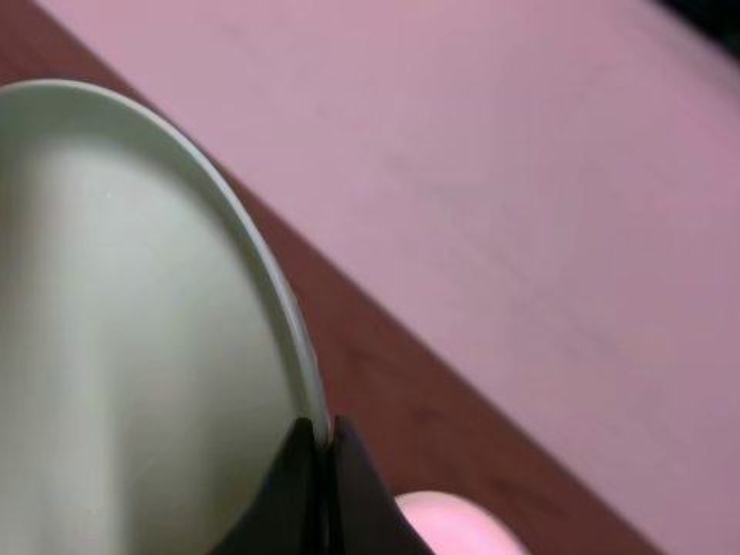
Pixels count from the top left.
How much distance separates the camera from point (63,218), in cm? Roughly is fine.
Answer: 12 cm.
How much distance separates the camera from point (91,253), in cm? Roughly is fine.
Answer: 12 cm.
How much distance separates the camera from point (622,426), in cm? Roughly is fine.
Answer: 55 cm.
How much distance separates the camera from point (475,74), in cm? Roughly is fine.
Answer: 47 cm.
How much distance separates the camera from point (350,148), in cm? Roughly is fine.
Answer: 53 cm.
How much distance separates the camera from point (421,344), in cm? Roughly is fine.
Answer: 59 cm.
